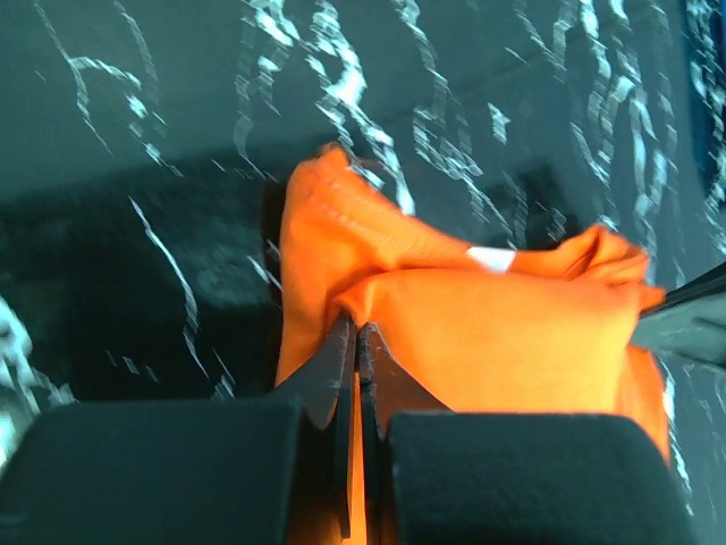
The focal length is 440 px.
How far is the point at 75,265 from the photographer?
11.9 centimetres

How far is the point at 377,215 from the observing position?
151 mm

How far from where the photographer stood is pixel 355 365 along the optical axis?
0.352 feet

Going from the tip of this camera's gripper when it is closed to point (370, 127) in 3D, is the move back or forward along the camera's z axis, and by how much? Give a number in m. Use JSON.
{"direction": "forward", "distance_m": 0.019}

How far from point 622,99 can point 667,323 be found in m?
0.14

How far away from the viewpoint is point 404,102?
177 millimetres

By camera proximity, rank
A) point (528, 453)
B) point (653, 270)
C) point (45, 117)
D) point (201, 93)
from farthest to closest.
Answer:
point (653, 270)
point (201, 93)
point (45, 117)
point (528, 453)

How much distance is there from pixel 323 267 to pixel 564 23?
7.76 inches

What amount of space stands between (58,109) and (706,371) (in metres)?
0.43

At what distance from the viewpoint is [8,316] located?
11.2 cm

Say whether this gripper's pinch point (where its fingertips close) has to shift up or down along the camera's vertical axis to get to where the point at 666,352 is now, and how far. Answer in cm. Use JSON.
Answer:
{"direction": "down", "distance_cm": 2.2}

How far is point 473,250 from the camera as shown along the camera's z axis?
0.582 feet

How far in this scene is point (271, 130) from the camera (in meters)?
0.15

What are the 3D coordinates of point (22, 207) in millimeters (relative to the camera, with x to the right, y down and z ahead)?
(-88, -18, 113)

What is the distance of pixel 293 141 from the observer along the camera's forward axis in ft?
0.50

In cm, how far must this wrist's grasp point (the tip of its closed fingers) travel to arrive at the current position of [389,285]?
2.0

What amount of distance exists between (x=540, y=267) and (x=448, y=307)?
70 millimetres

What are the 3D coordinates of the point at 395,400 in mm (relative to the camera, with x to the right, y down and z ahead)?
(6, 23, 83)

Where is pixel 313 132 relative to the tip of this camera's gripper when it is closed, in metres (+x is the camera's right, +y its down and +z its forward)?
(-0.016, -0.070, 0.007)

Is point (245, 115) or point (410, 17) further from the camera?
point (410, 17)

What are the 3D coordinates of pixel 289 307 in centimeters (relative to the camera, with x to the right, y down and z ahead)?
(-2.4, 1.0, 14.5)

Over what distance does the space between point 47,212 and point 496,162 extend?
0.17 meters

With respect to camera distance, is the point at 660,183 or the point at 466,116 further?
the point at 660,183

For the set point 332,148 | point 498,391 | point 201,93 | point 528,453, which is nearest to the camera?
point 528,453

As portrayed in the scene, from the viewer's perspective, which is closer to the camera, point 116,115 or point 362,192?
point 116,115

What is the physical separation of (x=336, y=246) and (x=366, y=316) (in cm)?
2.5

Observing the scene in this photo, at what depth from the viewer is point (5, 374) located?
11.2 cm
